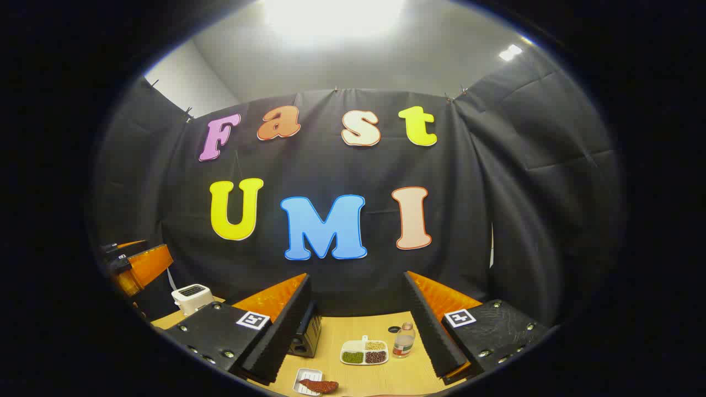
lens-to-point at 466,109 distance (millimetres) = 742
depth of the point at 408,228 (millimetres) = 709
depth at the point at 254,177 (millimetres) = 694
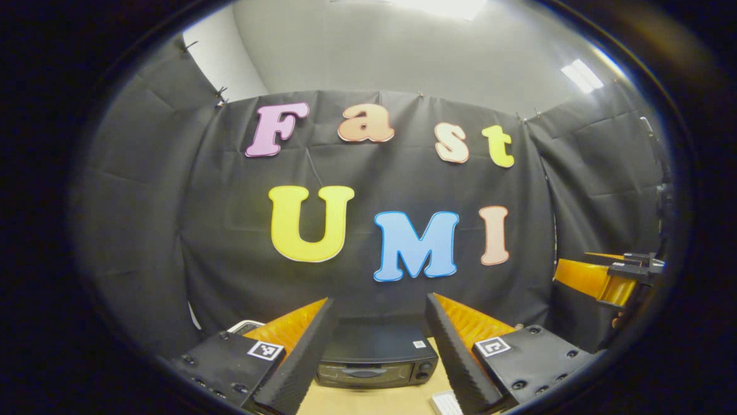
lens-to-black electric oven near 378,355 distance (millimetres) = 382
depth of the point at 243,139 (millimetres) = 806
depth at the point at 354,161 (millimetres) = 834
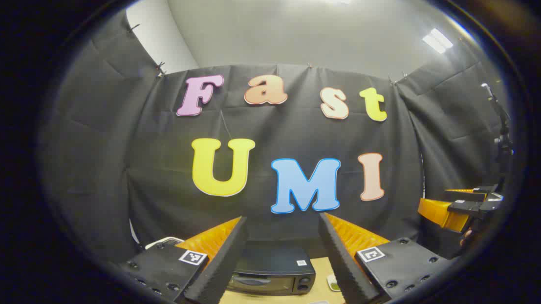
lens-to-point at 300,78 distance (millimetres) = 897
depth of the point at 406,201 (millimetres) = 658
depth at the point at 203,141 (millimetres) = 811
